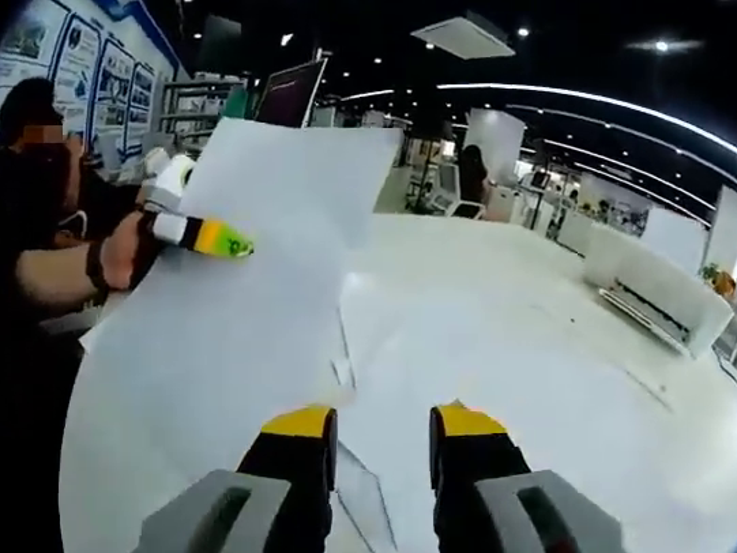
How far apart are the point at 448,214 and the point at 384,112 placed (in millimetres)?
3439

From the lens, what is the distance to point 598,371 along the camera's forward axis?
0.817 ft

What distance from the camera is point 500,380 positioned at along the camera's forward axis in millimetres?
228

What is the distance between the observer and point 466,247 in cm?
59.0

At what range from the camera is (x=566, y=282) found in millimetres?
520

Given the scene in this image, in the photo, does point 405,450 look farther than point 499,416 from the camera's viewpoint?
No

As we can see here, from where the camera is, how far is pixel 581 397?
0.210 meters

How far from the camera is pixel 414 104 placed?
4.816m

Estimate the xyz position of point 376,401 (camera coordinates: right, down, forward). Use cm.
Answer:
(0.5, 9.0, 19.5)

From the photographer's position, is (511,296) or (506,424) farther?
(511,296)

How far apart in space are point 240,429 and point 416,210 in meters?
4.491

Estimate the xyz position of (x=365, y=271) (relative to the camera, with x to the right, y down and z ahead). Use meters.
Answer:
(-0.004, -0.006, 0.391)

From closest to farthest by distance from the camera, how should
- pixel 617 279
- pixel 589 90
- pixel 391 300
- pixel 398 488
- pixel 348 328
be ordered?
pixel 398 488 → pixel 348 328 → pixel 391 300 → pixel 617 279 → pixel 589 90

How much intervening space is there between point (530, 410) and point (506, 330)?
0.420 feet

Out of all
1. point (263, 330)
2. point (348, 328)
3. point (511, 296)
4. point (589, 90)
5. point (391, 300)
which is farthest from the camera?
point (589, 90)

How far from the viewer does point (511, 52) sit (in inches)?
86.26

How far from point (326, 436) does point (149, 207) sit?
26.5 centimetres

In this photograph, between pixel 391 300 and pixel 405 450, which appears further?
pixel 391 300

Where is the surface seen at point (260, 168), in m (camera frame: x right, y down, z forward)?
(-0.097, -0.096, 0.231)

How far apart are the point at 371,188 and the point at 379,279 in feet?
0.614

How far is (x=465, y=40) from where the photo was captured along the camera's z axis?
7.539ft

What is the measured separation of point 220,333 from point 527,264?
601mm

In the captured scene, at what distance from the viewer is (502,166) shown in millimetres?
5140
